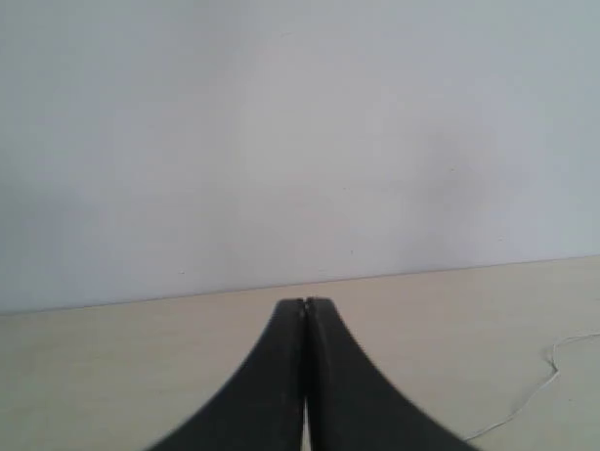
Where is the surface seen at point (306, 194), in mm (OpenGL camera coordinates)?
(9, 45, -685)

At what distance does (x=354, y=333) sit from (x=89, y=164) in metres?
0.396

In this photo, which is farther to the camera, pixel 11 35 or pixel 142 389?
pixel 11 35

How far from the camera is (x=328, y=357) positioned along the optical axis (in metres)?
0.088

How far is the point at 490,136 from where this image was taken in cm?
70.8

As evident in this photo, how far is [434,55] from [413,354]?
0.395m

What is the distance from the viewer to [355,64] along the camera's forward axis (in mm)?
635

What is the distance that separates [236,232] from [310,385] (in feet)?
1.951

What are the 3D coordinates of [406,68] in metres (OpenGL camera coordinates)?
(0.145, 0.214, -0.651)

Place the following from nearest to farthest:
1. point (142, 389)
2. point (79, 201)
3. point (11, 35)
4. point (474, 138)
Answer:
point (142, 389)
point (11, 35)
point (79, 201)
point (474, 138)

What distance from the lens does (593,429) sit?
43.7 centimetres

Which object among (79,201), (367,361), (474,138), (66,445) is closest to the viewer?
(367,361)

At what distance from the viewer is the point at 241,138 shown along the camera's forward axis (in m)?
0.640

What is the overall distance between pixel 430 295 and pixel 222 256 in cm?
30.1

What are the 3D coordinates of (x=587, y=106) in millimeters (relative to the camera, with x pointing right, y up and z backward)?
(433, 180, -723)

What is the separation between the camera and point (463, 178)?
724 millimetres

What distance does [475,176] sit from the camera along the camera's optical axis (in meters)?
0.726

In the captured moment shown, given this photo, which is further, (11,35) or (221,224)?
(221,224)

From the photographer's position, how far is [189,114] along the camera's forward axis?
2.025 ft

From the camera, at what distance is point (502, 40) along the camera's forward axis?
664 millimetres

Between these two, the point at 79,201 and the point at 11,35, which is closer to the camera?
the point at 11,35

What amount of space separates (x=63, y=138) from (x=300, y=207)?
320mm

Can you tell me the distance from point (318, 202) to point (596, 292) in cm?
41.3
